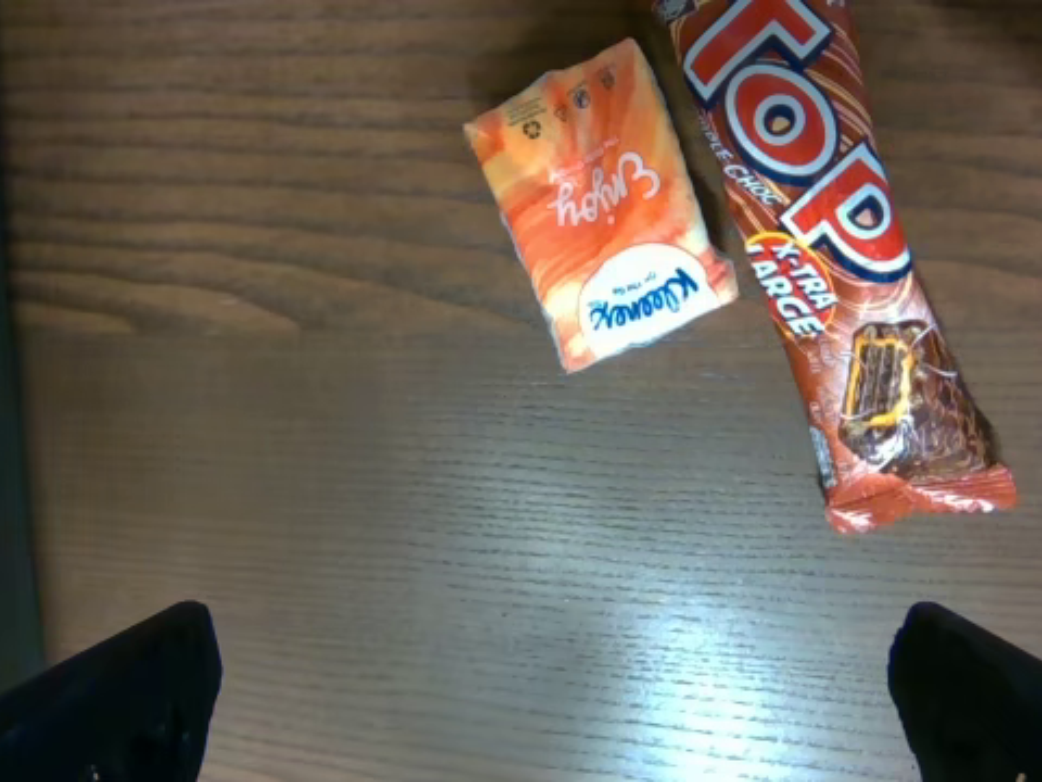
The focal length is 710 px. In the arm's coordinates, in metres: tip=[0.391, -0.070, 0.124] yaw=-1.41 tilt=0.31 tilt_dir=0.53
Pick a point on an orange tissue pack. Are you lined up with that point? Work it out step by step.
Orange tissue pack: pixel (578, 153)
Where the gripper would land: (597, 430)
Error right in the picture ≈ -0.004 m
Error up in the picture ≈ 0.080 m
Picture right, in the arm's axes = (cos(yaw), sin(yaw)) = (cos(-1.41), sin(-1.41)) = (0.160, -0.987)
Picture up, in the arm's axes = (-sin(yaw), cos(yaw)) = (0.987, 0.160)
Move = error right × picture right + error up × picture up = -0.004 × (0.160, -0.987) + 0.080 × (0.987, 0.160) = (0.078, 0.017) m
Target = tip + move = (0.391, -0.070) + (0.078, 0.017) = (0.469, -0.053) m
Length of the move = √(0.078² + 0.017²) = 0.080 m
Lined up (within 0.02 m)? 0.080 ≥ 0.02, so no
